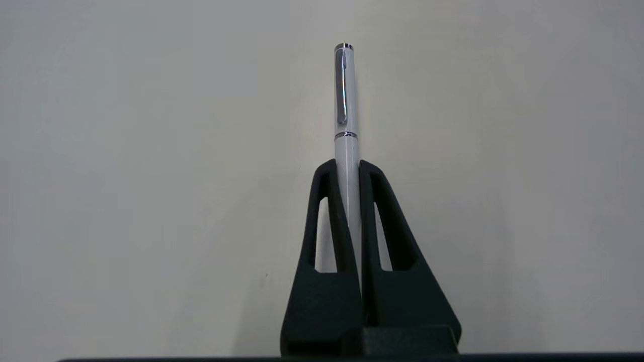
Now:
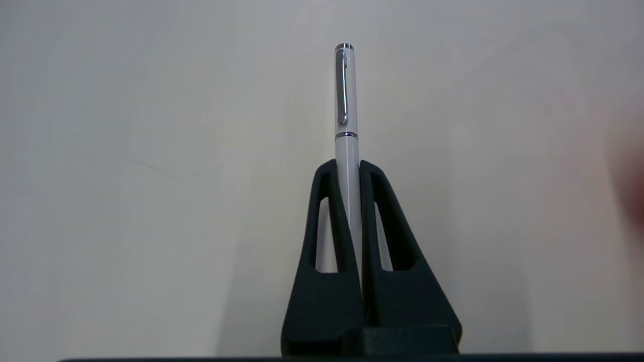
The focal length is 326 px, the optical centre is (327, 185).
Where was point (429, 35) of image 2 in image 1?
out of view
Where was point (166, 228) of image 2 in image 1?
out of view
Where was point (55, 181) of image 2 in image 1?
out of view
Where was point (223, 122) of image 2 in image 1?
out of view
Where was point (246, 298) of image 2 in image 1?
out of view
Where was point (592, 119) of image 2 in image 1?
out of view
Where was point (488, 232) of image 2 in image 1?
out of view
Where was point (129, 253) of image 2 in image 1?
out of view
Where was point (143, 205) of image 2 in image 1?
out of view
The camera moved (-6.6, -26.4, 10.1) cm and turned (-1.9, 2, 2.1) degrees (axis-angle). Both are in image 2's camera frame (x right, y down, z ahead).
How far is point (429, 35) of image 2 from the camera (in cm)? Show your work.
Same point in image 1: out of view, so can't triangulate
Depth ≈ 17.1 cm
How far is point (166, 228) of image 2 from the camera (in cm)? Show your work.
Same point in image 1: out of view, so can't triangulate
Depth ≈ 13.9 cm
